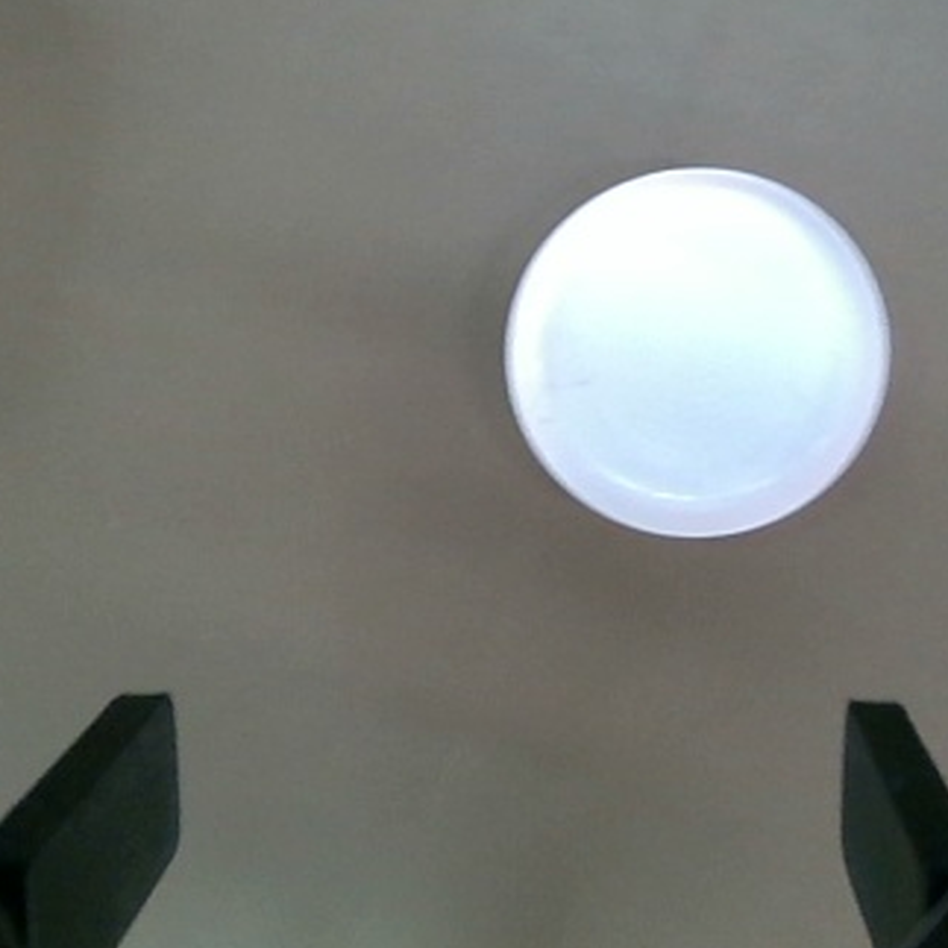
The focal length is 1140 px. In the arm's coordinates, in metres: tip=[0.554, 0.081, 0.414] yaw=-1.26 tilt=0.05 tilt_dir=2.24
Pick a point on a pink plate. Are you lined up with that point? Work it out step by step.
Pink plate: pixel (697, 350)
Where the gripper would land: (604, 326)
Offset right in the picture ≈ 0.045 m
Offset up in the picture ≈ -0.012 m
Picture right, in the arm's axes = (cos(yaw), sin(yaw)) = (cos(-1.26), sin(-1.26)) = (0.306, -0.952)
Picture up, in the arm's axes = (-sin(yaw), cos(yaw)) = (0.952, 0.306)
Move = offset right × picture right + offset up × picture up = 0.045 × (0.306, -0.952) + (-0.012) × (0.952, 0.306) = (0.002, -0.047) m
Target = tip + move = (0.554, 0.081) + (0.002, -0.047) = (0.556, 0.034) m
Length of the move = √(0.002² + (-0.047)²) = 0.047 m
Lined up (within 0.02 m)? 0.047 ≥ 0.02, so no
